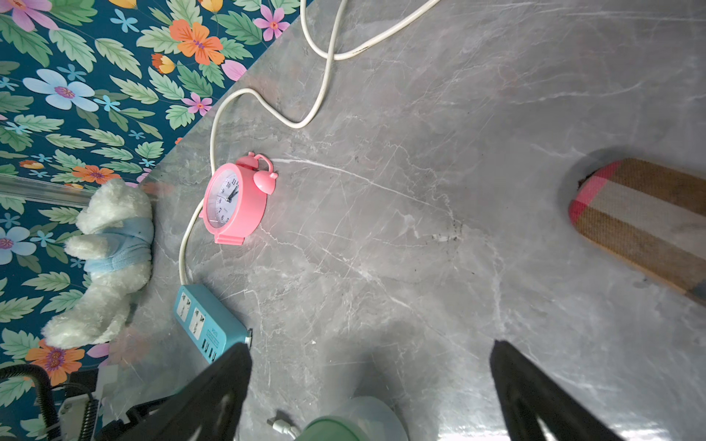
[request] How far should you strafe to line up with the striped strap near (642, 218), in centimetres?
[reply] 16.7 right
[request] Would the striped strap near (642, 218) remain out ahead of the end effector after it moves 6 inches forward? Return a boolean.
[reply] False
